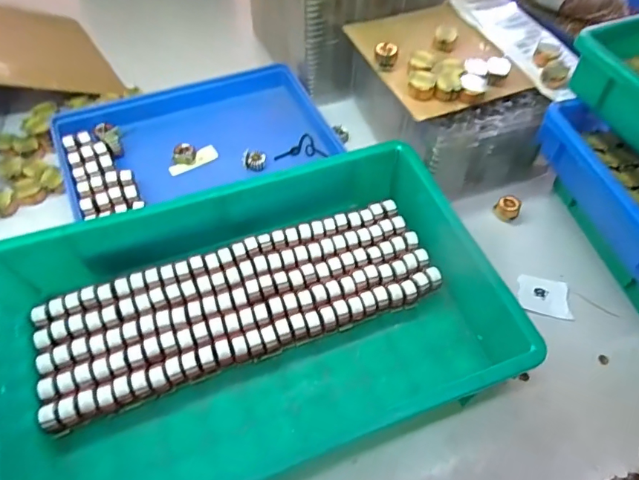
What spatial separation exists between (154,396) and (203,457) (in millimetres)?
74

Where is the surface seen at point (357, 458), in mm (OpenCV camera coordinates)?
(35, 199, 385)

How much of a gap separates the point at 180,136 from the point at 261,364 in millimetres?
369

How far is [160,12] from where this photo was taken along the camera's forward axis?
854 mm

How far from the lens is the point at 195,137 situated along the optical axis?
25.89 inches

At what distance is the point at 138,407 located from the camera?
0.412 metres

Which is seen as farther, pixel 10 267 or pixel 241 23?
pixel 241 23

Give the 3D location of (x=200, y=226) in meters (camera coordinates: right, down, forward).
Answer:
(-0.127, -0.013, 0.491)

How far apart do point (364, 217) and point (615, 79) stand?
291mm

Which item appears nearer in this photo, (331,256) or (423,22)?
(331,256)

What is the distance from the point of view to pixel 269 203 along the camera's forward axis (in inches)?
20.20

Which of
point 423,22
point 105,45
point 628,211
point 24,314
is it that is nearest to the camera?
point 628,211

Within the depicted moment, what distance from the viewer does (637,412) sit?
1.332 ft

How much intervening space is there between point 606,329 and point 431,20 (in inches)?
18.06

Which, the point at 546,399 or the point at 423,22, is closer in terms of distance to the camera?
the point at 546,399

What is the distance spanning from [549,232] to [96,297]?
517 mm

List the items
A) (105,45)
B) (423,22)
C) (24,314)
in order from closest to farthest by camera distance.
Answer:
(24,314), (423,22), (105,45)

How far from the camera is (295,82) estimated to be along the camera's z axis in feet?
2.132

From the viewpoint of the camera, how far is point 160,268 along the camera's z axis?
0.473 metres

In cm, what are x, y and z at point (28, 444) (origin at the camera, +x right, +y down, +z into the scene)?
(-23.5, 16.8, 36.8)

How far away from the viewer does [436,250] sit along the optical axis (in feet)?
1.607

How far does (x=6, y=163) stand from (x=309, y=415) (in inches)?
18.87

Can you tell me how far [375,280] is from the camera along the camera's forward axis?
1.529 ft
